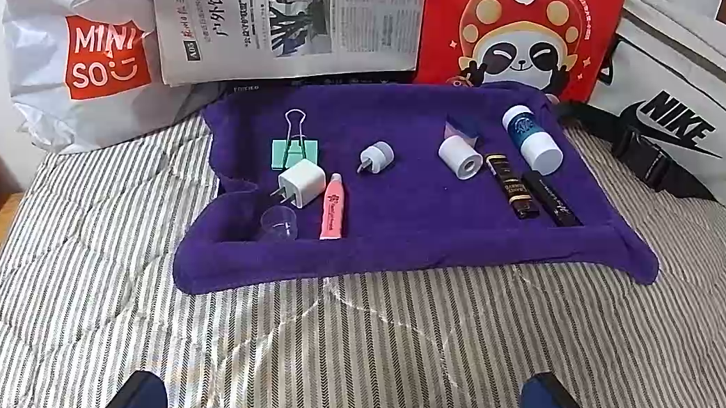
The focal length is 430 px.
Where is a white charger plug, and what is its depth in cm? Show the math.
Position in the image: (301, 183)
Opposite edges: (284, 196), (322, 169)
Apparent size = sqrt((322 - 284)^2 + (196 - 169)^2) = 47 px
Actual size: about 3.8 cm
Distance = focal length * actual size / apparent size = 430 * 3.8 / 47 = 34.8 cm
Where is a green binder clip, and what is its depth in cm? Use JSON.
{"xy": [296, 147], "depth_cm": 37.5}
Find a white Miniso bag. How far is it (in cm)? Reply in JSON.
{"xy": [87, 49], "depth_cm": 30.8}
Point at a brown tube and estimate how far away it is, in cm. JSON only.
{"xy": [511, 185], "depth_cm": 36.3}
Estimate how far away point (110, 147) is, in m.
0.415
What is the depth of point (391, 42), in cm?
40.4
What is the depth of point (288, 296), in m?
0.305
